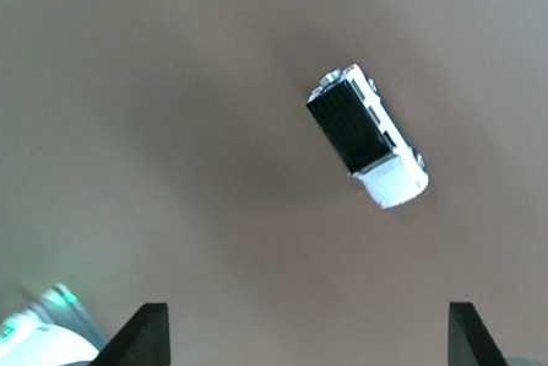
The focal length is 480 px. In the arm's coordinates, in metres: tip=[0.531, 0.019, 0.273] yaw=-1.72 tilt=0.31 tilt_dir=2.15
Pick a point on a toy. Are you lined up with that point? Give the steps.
Toy: pixel (365, 139)
Spot straight below the gripper: (401, 112)
Offset right in the picture ~ -0.023 m
Offset up in the picture ~ -0.010 m
Picture right, in the arm's axes = (cos(yaw), sin(yaw)) = (cos(-1.72), sin(-1.72)) = (-0.149, -0.989)
Picture up, in the arm's axes = (-sin(yaw), cos(yaw)) = (0.989, -0.149)
Move = offset right * picture right + offset up * picture up = -0.023 * (-0.149, -0.989) + (-0.010) * (0.989, -0.149) = (-0.006, 0.024) m
Target = tip + move = (0.531, 0.019) + (-0.006, 0.024) = (0.525, 0.043) m
Distance to move = sqrt((-0.006)**2 + 0.024**2) = 0.025 m
Lined up (within 0.02 m)? 0.025 >= 0.02, so no
